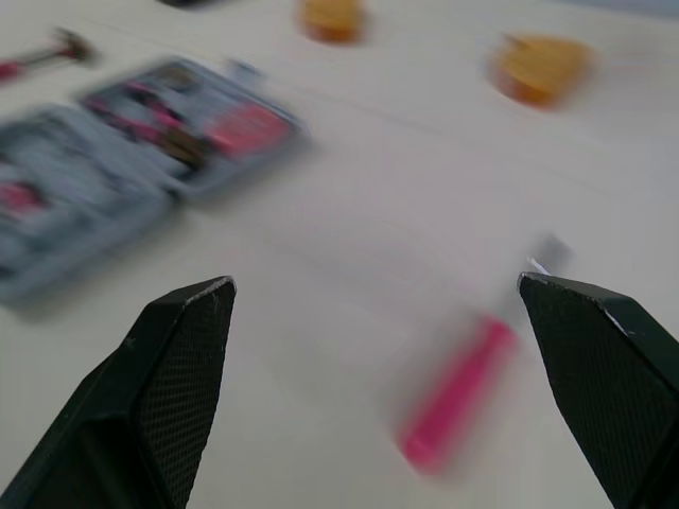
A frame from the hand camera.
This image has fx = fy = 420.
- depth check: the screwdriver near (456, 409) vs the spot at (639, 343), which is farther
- The screwdriver near (456, 409)
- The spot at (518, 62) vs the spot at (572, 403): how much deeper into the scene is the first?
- 0.316 m
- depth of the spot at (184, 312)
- 0.072 m
